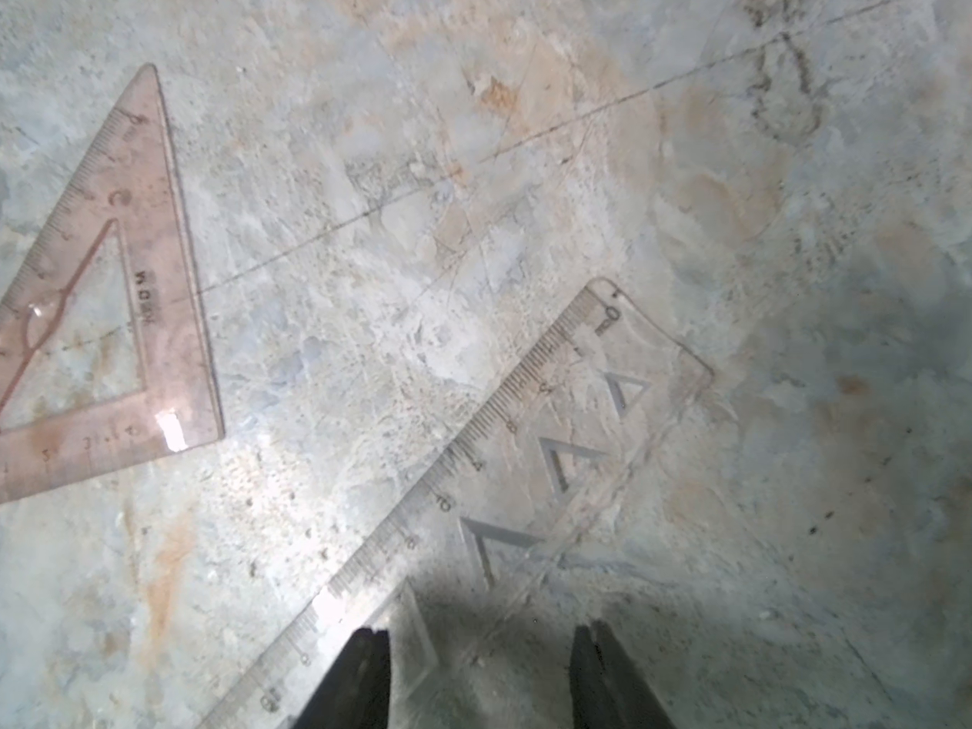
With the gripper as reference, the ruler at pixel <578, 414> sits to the right.
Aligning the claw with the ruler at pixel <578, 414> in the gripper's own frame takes 0.9 inches right and 1.1 inches up.
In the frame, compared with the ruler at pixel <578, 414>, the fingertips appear lower.
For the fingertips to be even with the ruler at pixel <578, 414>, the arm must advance 1.2 inches.
